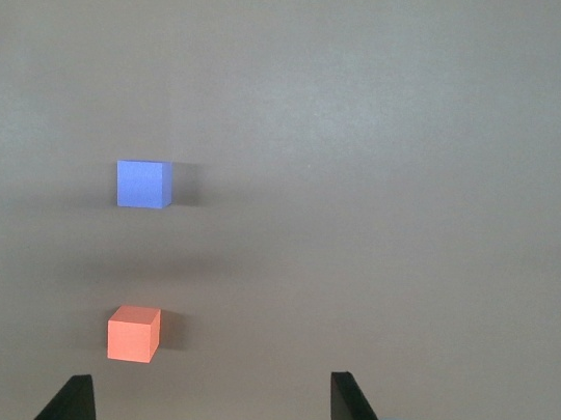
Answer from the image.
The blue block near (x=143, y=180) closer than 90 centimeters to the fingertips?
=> Yes.
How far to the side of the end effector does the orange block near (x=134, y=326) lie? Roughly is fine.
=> About 13 centimeters to the left, I think.
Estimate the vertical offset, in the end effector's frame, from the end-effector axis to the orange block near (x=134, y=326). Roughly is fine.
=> Move the gripper 12 centimeters down.
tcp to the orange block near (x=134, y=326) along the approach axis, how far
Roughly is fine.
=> Roughly 39 centimeters ahead of the tips.
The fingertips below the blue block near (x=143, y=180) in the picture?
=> Yes.
